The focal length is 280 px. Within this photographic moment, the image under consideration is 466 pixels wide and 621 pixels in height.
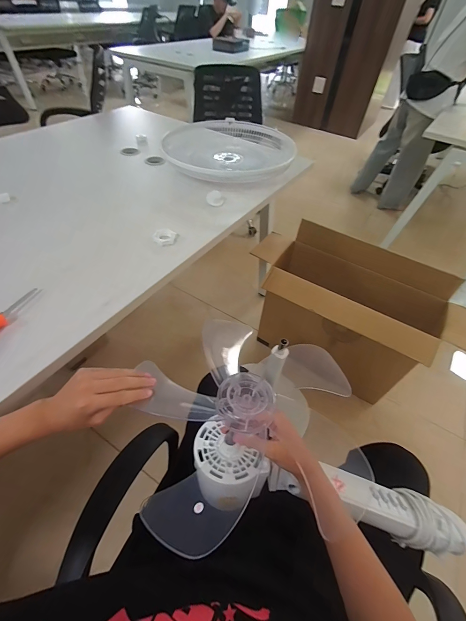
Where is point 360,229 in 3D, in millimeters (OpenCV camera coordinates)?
(1083, -685, 2386)

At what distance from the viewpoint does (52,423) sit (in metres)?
0.39

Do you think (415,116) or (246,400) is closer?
(246,400)

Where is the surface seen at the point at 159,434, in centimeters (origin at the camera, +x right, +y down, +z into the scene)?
(-15.5, 26.2, 59.4)

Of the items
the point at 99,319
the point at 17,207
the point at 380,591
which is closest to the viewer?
the point at 380,591

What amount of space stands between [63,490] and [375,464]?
3.292 ft

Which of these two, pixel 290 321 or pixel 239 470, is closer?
pixel 239 470

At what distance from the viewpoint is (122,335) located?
1.43m

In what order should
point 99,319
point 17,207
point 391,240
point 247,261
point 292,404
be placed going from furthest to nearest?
1. point 391,240
2. point 247,261
3. point 292,404
4. point 17,207
5. point 99,319

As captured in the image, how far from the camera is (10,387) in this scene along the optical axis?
1.454ft

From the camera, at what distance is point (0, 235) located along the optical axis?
78.4 cm

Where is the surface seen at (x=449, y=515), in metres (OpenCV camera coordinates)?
(0.374, 0.355, 0.486)

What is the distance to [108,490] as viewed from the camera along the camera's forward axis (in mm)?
495

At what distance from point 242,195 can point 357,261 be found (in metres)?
0.58

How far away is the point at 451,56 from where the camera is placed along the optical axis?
176.8 cm

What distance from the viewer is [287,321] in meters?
1.25

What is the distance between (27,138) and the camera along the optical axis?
4.033ft

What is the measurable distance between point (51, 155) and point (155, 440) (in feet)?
4.29

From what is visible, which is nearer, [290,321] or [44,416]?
[44,416]

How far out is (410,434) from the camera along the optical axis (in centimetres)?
127.8

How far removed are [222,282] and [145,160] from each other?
82.7 centimetres

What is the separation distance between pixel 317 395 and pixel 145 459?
93.5 cm

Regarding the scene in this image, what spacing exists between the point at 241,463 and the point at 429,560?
40.73 inches
